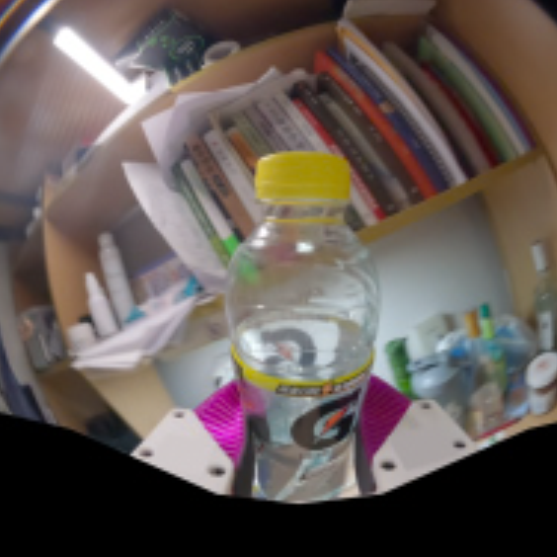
<question>Distance from camera to the surface at (x=197, y=223): does it exceed 24 cm?</question>
<answer>yes</answer>
<question>the surface at (x=392, y=146) further than 15 cm from cam</question>
<answer>yes</answer>
<question>Which is nearer to the camera, would you say: the surface at (x=117, y=277) or the surface at (x=454, y=312)?</question>
<answer>surface at (x=117, y=277)</answer>
<question>Checking: how far is the surface at (x=197, y=223) from the surface at (x=117, y=277) in cm? Leave out the unit.</question>
<answer>28.1</answer>
<question>camera to the surface at (x=454, y=362) longer than camera to the surface at (x=380, y=253)?</question>
<answer>no</answer>
<question>Please report the distance between the lens and the surface at (x=300, y=351). (in cm) Leave out the unit.</question>
<answer>7.5</answer>
